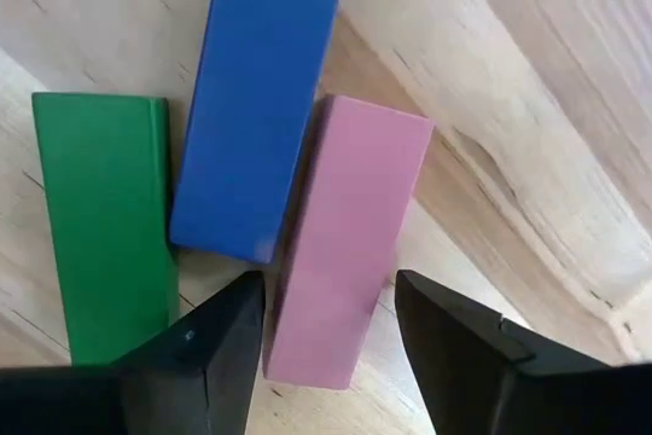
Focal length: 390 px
[request] Is the green block @ 103,132 leftward or rightward of the gripper?
[reply] In the photo, the green block @ 103,132 is found to the left of the gripper.
[request] Up or down in my own frame, to aim at the green block @ 103,132?
[reply] Seen from the hand camera, aiming at the green block @ 103,132 calls for a shift up.
[request] How far do I need to slide sideways to line up with the blue block @ 266,40? Answer in millimeters.
[reply] The horizontal offset in the image from the tool tip to the blue block @ 266,40 is 17 millimeters to the left.
[request] Determine, in the wrist camera frame, whether the TCP must shift up or down to point straight at the blue block @ 266,40.
[reply] To point straight at the blue block @ 266,40, the robot's hand shifts in its camera picture up.
[request] How far should you strafe to line up with the pink block @ 377,138? Answer in millimeters.
[reply] The arm's lateral step to align the jaws with the pink block @ 377,138 is 6 millimeters to the right.
